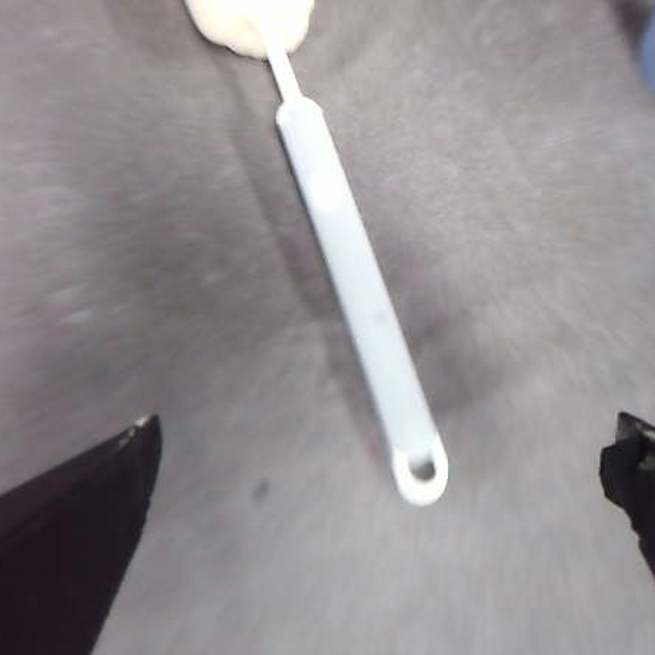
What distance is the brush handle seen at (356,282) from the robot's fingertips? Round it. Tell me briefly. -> I estimate 0.13 m.
